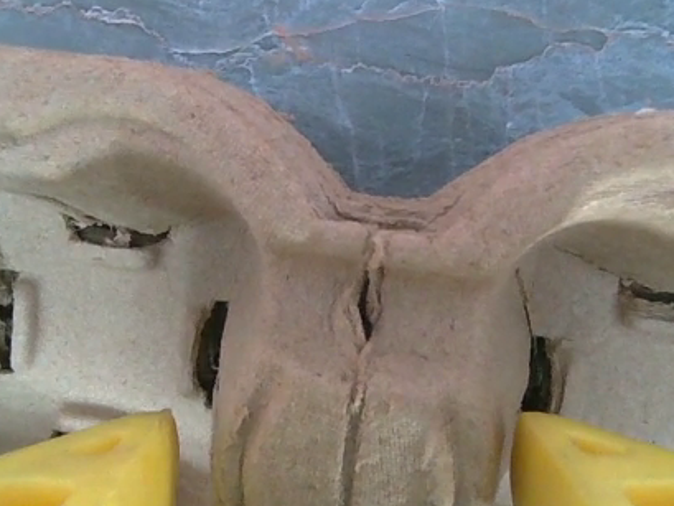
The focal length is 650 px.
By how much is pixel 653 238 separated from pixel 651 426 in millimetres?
52

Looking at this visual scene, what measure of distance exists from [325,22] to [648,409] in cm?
10.3

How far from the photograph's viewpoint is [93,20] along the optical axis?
14.7cm

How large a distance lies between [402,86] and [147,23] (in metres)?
0.061

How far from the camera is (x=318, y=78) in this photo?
0.472 feet

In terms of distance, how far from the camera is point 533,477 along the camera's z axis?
8.7 cm

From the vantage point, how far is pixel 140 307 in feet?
0.413

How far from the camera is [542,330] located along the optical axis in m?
0.118

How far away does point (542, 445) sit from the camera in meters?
0.083

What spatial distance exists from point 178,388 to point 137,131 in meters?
0.060

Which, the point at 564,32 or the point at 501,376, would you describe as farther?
the point at 564,32

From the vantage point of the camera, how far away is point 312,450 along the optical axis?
0.083 metres

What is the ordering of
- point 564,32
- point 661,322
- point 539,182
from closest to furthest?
1. point 539,182
2. point 661,322
3. point 564,32

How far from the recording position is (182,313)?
125 millimetres

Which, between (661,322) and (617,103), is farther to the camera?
(617,103)

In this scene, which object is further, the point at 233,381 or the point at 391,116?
the point at 391,116

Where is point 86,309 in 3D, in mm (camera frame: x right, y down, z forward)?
(-49, 11, 127)

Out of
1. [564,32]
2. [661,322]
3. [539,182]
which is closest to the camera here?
[539,182]

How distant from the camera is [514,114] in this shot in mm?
141

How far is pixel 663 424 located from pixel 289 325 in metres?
0.077

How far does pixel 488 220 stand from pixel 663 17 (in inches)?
3.55

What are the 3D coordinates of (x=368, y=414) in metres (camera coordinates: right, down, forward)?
(0.004, 0.020, 0.083)

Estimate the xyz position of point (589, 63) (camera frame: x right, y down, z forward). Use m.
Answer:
(0.055, -0.042, 0.137)
